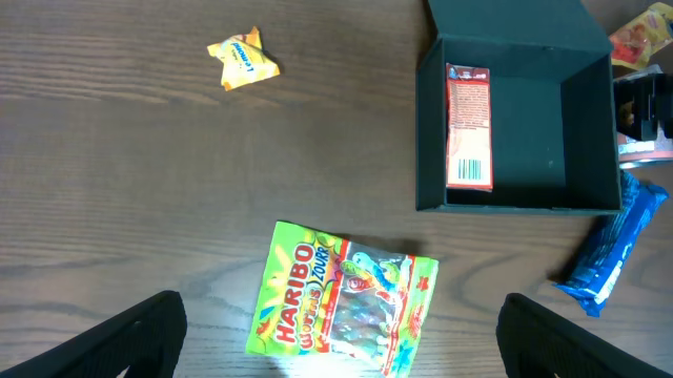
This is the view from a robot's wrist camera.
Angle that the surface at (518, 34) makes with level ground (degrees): 20
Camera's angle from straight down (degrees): 8
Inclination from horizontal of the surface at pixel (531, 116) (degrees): 1
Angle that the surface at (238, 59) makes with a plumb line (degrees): 74
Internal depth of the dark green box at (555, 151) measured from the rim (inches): 3
